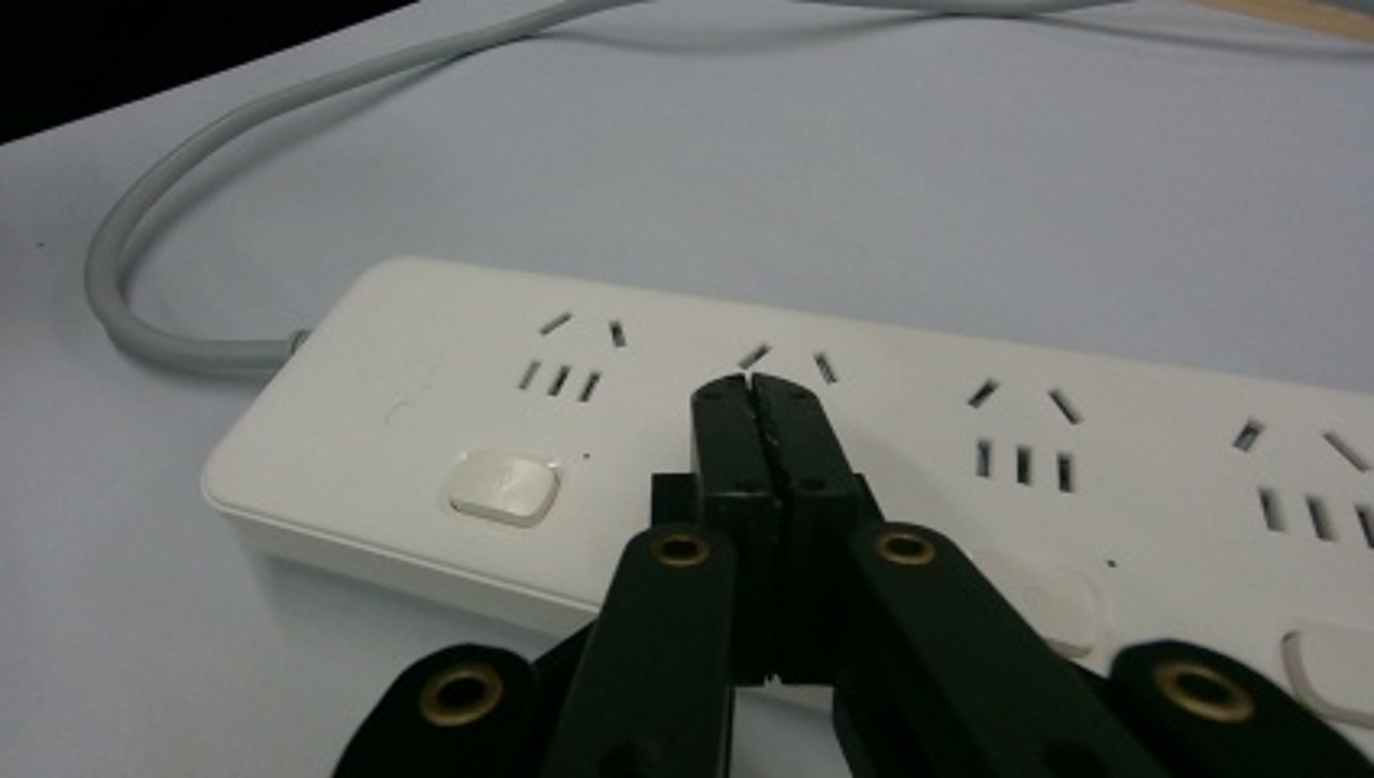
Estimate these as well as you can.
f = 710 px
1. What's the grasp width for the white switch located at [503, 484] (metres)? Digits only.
0.012
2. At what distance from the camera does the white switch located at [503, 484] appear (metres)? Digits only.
0.118
